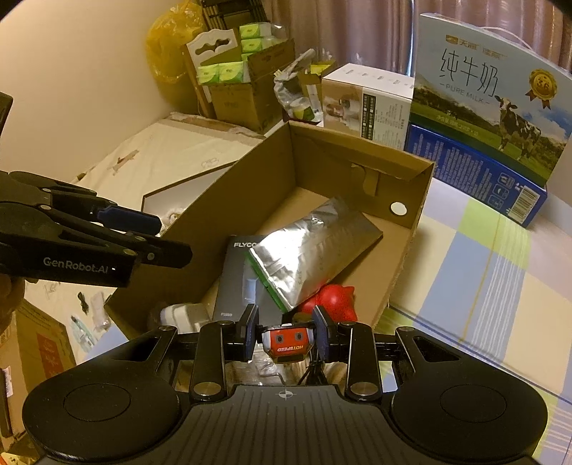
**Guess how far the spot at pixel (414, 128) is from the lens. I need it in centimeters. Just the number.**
38.9

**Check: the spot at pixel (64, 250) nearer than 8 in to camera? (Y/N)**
Y.

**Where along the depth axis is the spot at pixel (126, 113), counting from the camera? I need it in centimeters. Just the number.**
120.0

